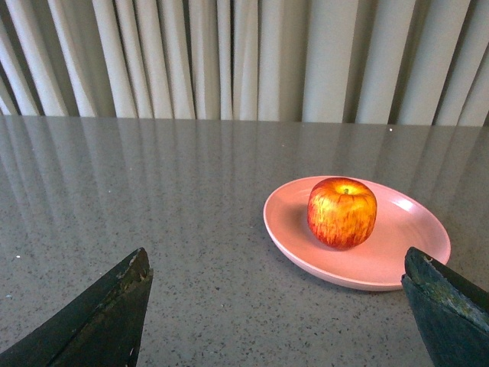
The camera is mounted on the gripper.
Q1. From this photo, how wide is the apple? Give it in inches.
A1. 2.6

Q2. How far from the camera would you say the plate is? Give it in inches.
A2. 12.6

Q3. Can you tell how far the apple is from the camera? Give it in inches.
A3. 11.4

